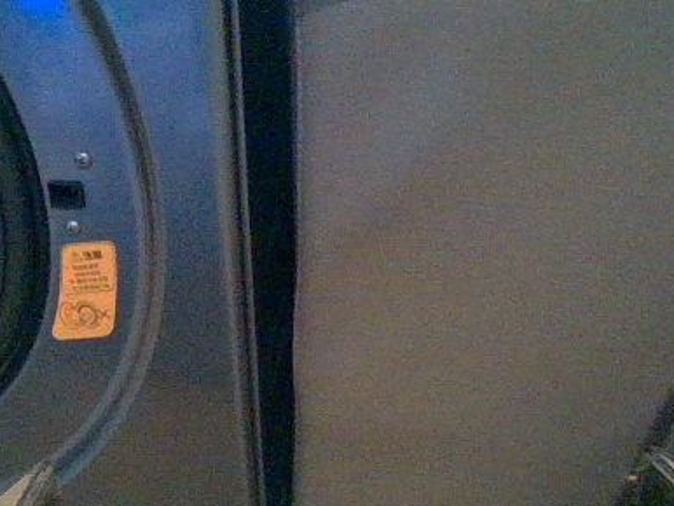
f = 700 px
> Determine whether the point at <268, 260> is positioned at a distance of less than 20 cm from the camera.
No
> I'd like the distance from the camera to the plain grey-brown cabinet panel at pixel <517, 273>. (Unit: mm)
388 mm
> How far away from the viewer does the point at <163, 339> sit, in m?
0.393 m
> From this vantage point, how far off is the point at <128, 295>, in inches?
15.1 in
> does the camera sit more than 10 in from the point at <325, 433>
Yes
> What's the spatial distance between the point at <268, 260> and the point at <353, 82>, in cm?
11.6 cm
